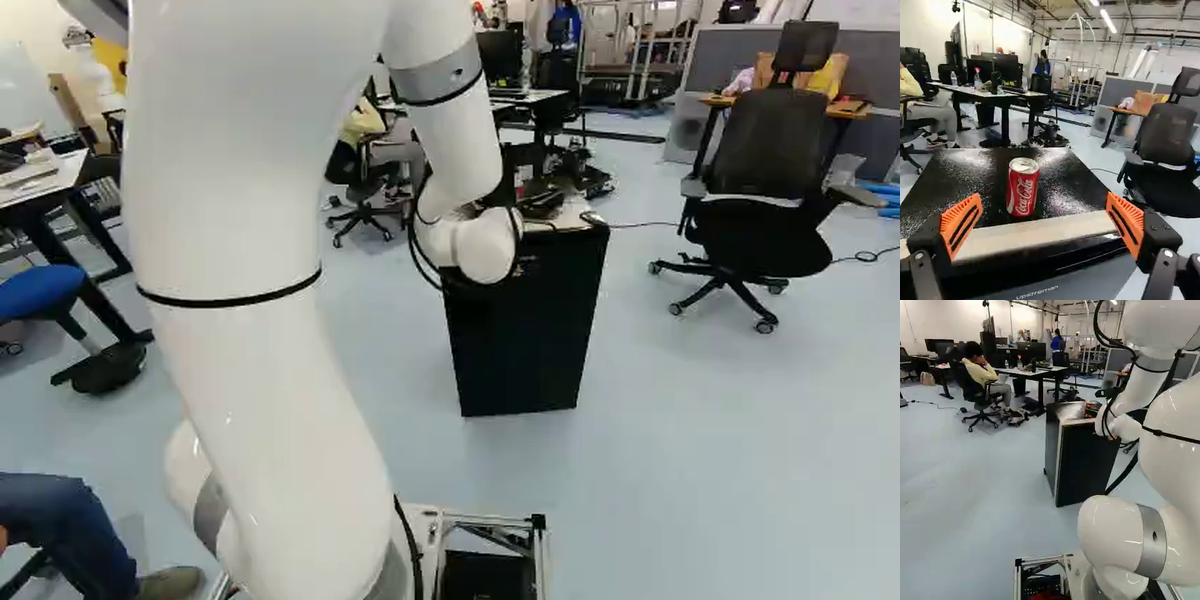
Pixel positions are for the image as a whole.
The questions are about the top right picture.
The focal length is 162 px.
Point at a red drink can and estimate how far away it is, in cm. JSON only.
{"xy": [1022, 189], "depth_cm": 29.0}
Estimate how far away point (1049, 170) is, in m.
0.487
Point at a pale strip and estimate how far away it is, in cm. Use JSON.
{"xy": [1045, 237], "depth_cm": 28.1}
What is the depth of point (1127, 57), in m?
6.427
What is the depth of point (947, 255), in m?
0.120
